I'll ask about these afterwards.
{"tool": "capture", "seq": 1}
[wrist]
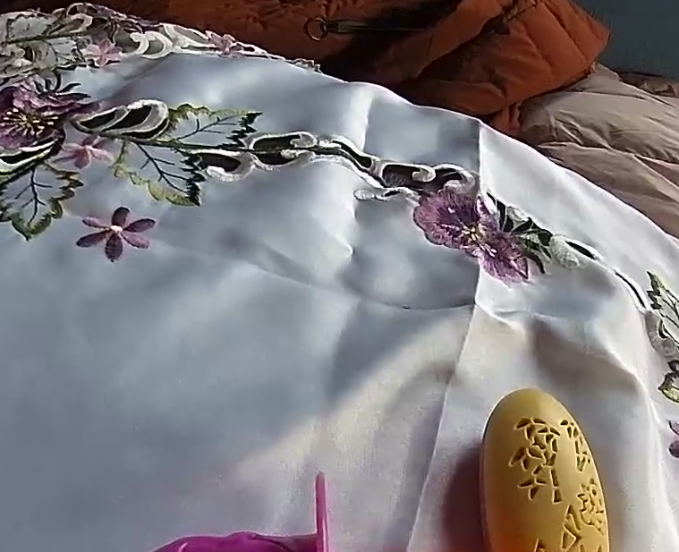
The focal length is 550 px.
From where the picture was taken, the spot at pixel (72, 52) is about 30.0 cm away.
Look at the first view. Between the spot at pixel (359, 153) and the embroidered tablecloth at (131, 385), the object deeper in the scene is the spot at pixel (359, 153).
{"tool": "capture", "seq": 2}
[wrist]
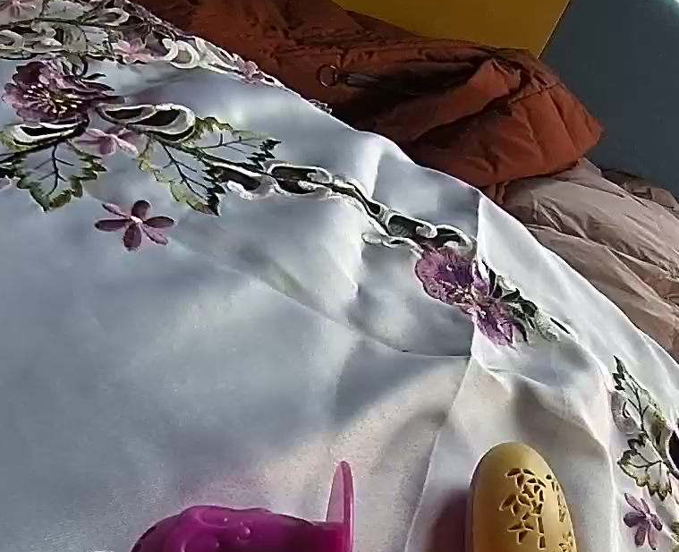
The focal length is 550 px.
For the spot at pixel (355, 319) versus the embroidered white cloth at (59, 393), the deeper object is the spot at pixel (355, 319).
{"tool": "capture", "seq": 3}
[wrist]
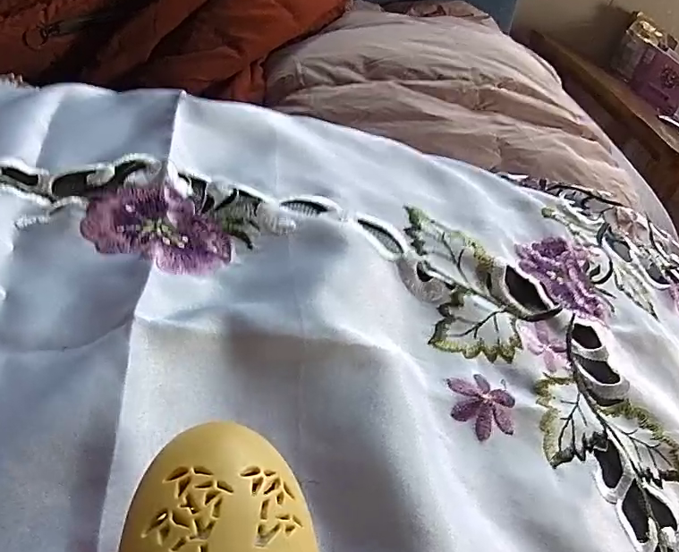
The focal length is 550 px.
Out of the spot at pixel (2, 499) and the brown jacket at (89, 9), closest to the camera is the spot at pixel (2, 499).
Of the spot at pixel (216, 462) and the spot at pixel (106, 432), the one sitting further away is the spot at pixel (106, 432).
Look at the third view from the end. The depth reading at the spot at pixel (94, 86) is 29.1 cm.
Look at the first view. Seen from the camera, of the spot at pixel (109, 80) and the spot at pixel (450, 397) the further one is the spot at pixel (109, 80).
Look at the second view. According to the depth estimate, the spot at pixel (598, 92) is 76.4 cm from the camera.
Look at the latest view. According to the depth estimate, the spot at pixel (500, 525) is 15.9 cm from the camera.
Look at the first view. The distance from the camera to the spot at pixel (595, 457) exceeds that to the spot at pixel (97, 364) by 2.3 cm.
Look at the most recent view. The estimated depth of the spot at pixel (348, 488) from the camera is 14.4 cm.
